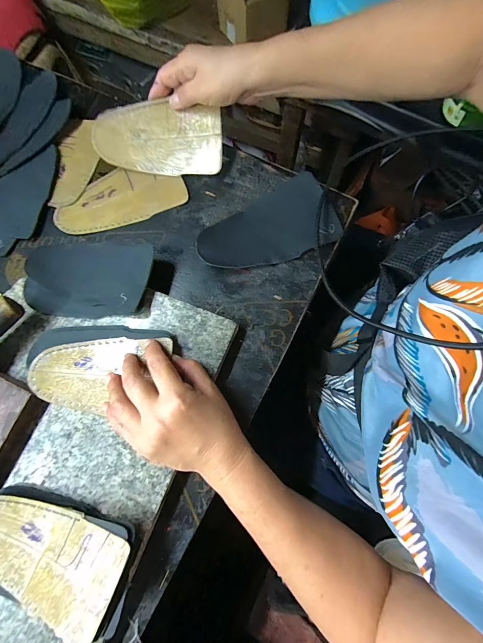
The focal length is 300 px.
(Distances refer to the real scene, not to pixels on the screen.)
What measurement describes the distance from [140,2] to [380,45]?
78.8 cm

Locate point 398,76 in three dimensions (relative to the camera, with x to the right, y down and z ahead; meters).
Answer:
(0.152, -0.237, 0.285)

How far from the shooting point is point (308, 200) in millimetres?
356

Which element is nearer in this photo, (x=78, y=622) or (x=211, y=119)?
(x=78, y=622)

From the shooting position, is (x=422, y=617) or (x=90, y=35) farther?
(x=90, y=35)

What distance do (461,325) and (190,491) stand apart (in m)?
0.288

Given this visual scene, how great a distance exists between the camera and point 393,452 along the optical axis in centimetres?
24.2

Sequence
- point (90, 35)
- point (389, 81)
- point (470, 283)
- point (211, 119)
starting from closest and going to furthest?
point (470, 283)
point (389, 81)
point (211, 119)
point (90, 35)

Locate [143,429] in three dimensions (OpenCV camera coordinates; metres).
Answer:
(-0.085, 0.093, 0.254)

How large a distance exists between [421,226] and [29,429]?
0.478 meters

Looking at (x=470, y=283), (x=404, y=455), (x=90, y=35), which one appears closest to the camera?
(x=470, y=283)

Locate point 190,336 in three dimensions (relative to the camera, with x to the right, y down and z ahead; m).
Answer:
(-0.055, 0.016, 0.319)

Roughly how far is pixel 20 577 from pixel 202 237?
1.193 feet

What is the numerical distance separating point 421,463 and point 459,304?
4.84 inches

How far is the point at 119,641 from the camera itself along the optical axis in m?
0.272

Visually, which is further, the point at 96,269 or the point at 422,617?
the point at 96,269

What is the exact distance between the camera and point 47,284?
32.4 centimetres

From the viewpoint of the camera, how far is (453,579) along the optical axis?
0.598 feet

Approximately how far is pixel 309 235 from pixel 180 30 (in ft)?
2.833

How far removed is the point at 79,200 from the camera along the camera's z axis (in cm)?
38.3

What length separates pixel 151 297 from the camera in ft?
1.089

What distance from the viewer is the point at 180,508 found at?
0.299 metres

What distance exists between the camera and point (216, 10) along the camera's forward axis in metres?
0.799
